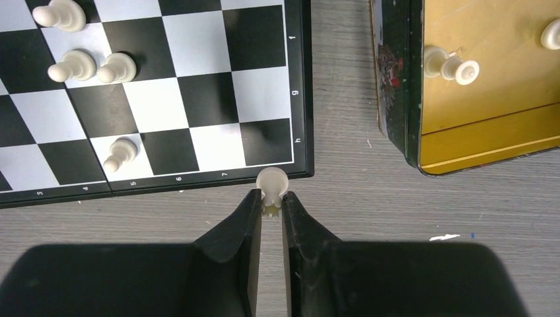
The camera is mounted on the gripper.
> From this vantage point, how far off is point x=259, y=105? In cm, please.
17.5 cm
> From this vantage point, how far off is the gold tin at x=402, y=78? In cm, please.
14.9 cm
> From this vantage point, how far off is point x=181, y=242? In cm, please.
24.6 cm
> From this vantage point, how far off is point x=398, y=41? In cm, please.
14.4 cm
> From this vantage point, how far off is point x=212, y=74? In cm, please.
16.4 cm
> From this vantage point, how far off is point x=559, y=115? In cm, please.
18.7 cm
